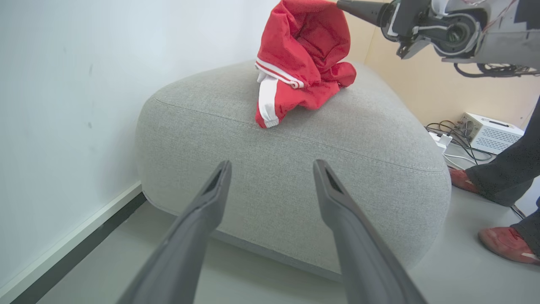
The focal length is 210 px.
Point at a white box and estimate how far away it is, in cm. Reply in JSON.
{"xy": [489, 132], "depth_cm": 116.7}
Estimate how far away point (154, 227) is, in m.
0.471
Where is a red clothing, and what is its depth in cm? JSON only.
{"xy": [303, 55], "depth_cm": 32.3}
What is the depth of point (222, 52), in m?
0.730
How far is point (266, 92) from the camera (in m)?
0.306
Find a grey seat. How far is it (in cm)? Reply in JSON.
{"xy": [371, 139], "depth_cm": 31.3}
